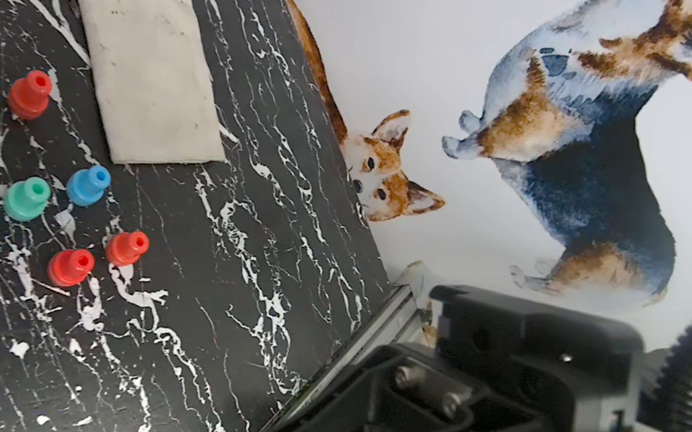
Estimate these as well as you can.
how far is the spot at (539, 39) from the spot at (166, 35) in real life
Measure in inches.
16.1
Distance of the spot at (448, 143) from the lens (inches)?
25.6
distance camera the spot at (539, 39)
Measure in inches.
22.5
Which is nearer to the camera, would you say: the spot at (621, 368) or the spot at (573, 256)?
spot at (621, 368)
